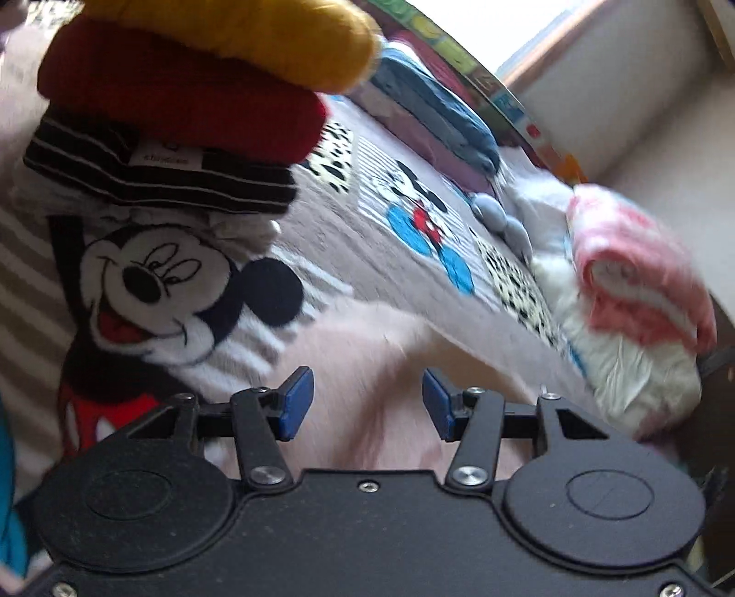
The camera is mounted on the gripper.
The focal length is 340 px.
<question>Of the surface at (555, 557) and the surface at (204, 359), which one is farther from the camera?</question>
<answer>surface at (204, 359)</answer>
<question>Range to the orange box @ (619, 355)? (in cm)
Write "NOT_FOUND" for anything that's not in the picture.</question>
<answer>NOT_FOUND</answer>
